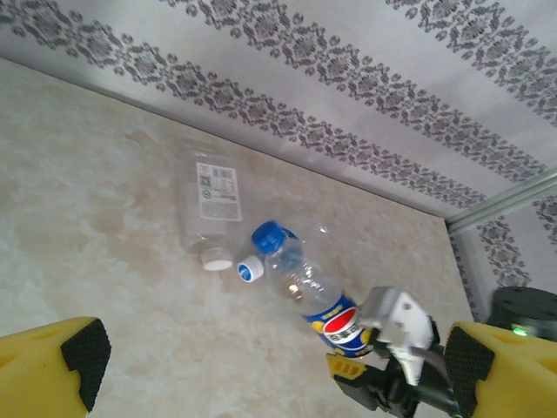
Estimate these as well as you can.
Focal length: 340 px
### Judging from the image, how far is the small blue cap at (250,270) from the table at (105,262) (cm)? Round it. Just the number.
18

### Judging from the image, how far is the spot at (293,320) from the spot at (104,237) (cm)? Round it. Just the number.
28

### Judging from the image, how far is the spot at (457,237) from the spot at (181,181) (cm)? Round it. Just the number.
73

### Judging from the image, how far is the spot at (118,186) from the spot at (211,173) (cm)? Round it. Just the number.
12

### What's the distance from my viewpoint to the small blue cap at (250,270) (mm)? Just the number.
450

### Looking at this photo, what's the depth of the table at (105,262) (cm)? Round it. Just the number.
40

